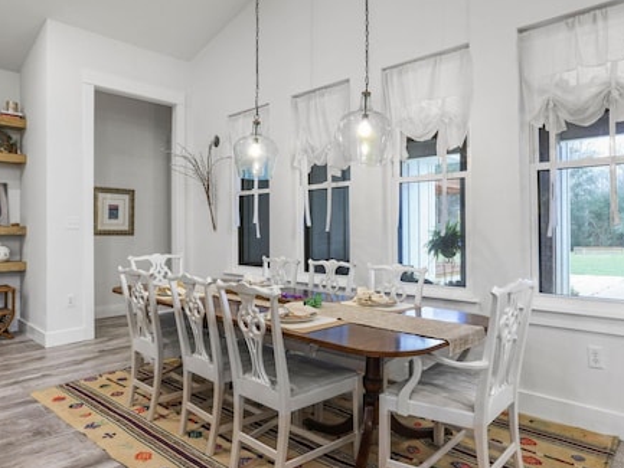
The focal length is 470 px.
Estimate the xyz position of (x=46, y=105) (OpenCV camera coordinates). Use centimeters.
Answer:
(-265, -129, 505)

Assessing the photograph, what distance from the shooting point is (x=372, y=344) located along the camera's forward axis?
2.05 metres

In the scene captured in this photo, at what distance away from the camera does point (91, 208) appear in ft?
17.3

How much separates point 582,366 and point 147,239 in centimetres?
573

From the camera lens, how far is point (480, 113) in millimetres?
3200

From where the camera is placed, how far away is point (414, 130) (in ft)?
11.9

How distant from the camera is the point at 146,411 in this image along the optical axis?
3.30 metres

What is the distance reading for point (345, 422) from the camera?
2.74 m

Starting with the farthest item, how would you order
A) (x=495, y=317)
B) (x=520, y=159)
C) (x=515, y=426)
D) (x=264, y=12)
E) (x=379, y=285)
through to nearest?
(x=264, y=12)
(x=379, y=285)
(x=520, y=159)
(x=515, y=426)
(x=495, y=317)

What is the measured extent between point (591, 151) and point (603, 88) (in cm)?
38

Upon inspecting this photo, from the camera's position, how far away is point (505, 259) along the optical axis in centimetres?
307

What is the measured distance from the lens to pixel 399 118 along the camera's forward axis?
12.3ft

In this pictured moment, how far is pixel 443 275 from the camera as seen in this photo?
11.8 ft

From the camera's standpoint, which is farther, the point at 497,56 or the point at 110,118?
the point at 110,118

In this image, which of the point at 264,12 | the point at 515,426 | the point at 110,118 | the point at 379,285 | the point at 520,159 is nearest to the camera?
the point at 515,426

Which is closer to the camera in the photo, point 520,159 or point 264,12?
point 520,159

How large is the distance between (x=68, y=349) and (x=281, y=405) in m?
3.58

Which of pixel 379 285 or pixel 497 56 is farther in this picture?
pixel 379 285

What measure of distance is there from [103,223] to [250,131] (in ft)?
8.23

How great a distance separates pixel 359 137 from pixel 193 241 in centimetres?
377

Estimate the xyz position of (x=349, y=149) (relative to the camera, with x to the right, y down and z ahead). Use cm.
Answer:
(23, -51, 282)

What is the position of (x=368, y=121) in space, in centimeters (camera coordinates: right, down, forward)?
(33, -66, 274)

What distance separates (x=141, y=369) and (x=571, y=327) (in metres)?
3.42
